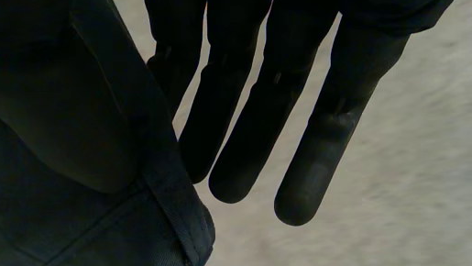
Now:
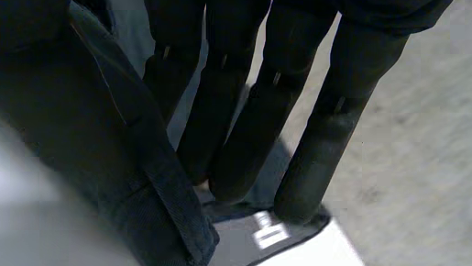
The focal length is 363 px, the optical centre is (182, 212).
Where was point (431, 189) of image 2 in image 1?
[243, 213]
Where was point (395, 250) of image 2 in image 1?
[220, 259]
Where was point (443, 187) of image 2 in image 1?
[250, 212]
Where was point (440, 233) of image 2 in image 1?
[248, 247]
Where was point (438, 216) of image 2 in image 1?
[247, 233]
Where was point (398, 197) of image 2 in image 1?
[222, 218]
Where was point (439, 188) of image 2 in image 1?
[248, 213]
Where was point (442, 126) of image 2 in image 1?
hidden
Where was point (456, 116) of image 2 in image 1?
hidden
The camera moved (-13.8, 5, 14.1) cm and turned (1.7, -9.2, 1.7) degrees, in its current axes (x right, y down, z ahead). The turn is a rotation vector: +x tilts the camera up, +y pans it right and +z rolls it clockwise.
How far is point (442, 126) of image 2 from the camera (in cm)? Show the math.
In image 1: hidden, so can't triangulate
Depth ≈ 50.7 cm
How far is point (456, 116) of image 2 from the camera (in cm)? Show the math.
In image 1: hidden, so can't triangulate
Depth ≈ 49.7 cm
